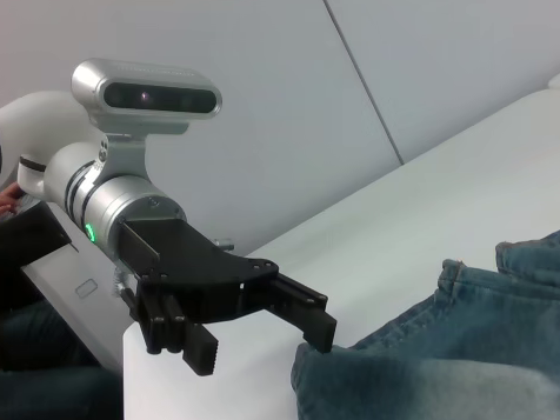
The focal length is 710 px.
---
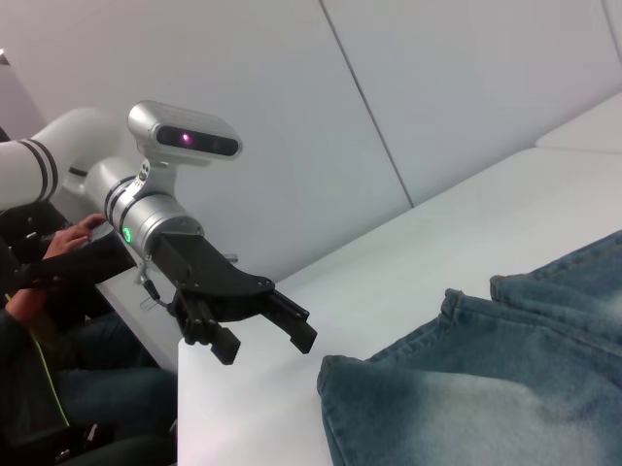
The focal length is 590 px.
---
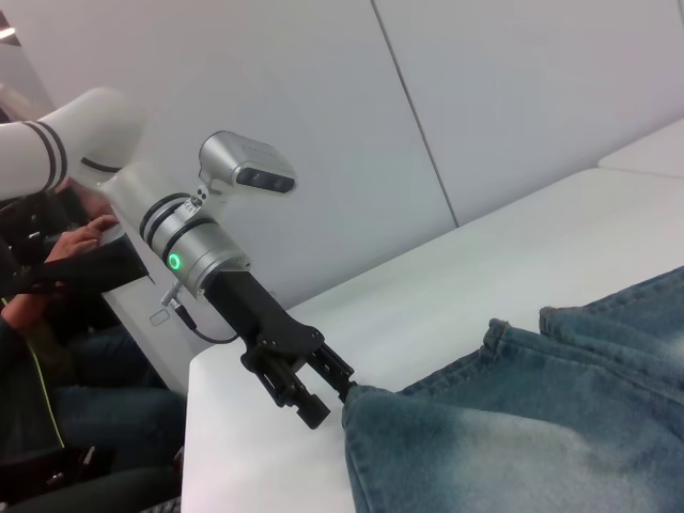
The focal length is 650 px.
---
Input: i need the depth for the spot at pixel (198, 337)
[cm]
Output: It's roughly 86.0 cm from the lens.
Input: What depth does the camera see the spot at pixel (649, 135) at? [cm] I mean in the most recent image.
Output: 90.6 cm from the camera.
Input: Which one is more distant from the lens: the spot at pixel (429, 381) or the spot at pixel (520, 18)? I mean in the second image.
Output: The spot at pixel (520, 18) sits farther back.
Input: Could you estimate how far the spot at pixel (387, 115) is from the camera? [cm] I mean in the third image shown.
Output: Roughly 83.6 cm from the viewpoint.
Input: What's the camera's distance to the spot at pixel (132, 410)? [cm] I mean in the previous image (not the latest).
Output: Estimated at 141.1 cm.
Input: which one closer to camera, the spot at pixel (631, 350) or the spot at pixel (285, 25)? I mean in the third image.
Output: The spot at pixel (631, 350) is closer.
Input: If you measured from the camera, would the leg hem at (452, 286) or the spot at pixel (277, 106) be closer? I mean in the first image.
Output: The leg hem at (452, 286).
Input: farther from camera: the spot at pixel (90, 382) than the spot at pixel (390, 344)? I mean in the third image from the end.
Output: yes
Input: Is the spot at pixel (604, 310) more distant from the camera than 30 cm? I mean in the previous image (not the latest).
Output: yes
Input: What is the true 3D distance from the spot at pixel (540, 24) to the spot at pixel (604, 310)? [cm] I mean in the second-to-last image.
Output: Somewhere around 58.9 cm.
